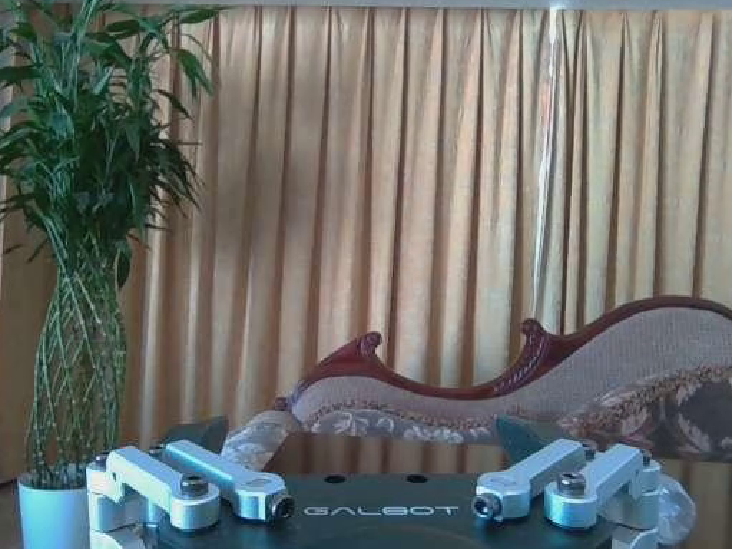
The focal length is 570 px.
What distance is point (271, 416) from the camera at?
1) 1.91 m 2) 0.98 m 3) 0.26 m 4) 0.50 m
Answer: 1)
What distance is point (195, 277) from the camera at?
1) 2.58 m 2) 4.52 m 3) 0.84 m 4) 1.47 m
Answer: 1)
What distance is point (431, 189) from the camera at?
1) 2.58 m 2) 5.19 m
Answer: 1)
